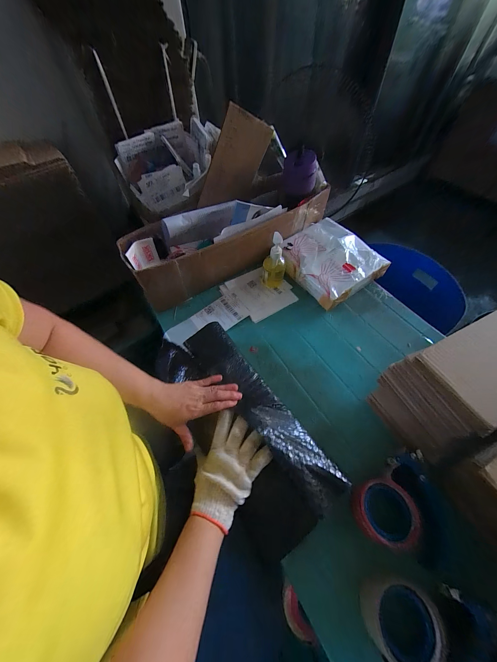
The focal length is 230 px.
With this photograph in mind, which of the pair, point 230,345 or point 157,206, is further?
point 157,206

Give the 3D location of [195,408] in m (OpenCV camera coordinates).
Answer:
(-0.087, 0.126, 0.369)

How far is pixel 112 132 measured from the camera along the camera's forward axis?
62.1 cm

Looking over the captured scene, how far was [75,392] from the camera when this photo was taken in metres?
0.20

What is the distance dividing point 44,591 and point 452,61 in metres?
2.42

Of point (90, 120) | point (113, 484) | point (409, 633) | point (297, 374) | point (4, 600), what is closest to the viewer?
point (4, 600)

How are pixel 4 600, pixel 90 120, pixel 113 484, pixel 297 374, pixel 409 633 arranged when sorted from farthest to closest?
pixel 90 120 → pixel 297 374 → pixel 409 633 → pixel 113 484 → pixel 4 600

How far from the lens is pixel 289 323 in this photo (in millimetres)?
591

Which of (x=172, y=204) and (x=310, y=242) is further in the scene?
(x=310, y=242)

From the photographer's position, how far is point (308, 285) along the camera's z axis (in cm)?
61.8

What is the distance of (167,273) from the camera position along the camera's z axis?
53.1 cm

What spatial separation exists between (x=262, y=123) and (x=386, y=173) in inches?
63.43

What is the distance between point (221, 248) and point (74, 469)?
0.52 meters

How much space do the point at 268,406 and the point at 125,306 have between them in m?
0.74

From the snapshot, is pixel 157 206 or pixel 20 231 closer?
pixel 157 206

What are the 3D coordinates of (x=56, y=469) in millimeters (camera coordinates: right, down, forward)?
(-129, 93, 152)

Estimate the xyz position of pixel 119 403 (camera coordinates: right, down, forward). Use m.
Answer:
(-0.136, 0.077, 0.238)

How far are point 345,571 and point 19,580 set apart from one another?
44.6cm

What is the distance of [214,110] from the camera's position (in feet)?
3.00

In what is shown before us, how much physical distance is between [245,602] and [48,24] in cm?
162.4

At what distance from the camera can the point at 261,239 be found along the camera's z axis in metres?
0.61

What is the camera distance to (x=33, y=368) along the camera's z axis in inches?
6.87

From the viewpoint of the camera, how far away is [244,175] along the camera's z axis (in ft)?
1.93
